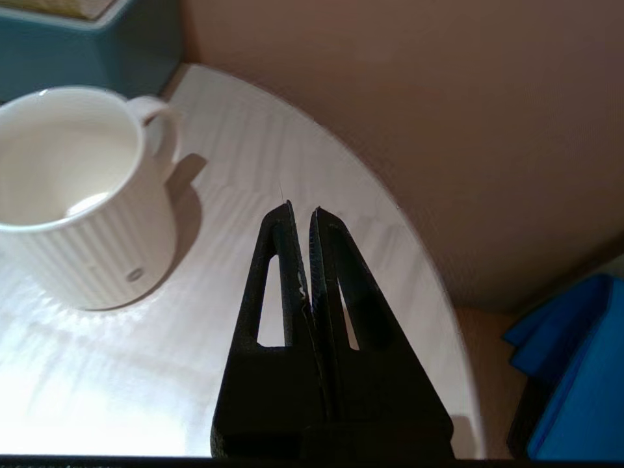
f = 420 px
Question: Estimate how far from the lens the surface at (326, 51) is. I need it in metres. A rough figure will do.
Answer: 0.36 m

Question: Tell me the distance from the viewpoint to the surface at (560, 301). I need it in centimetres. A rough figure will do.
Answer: 48 cm

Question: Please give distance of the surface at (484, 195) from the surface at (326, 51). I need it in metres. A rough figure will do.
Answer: 0.24 m

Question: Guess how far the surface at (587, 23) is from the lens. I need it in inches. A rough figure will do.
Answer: 12 in

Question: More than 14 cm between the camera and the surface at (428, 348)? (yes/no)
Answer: yes

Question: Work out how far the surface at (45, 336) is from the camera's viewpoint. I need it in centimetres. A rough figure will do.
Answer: 23 cm

